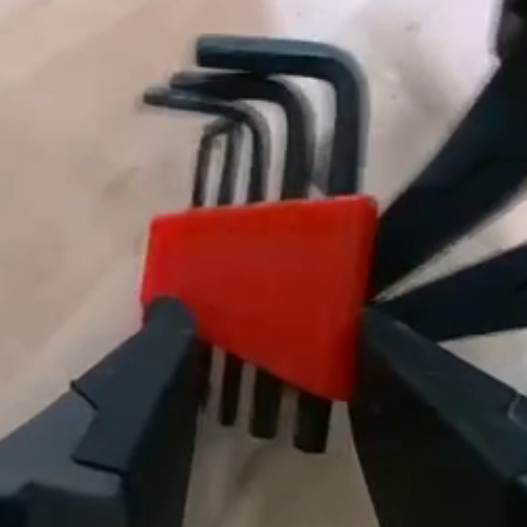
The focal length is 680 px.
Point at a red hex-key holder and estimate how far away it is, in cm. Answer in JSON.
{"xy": [264, 264], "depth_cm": 9.7}
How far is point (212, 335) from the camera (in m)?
0.099
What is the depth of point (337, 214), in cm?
9.5
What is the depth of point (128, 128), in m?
0.105
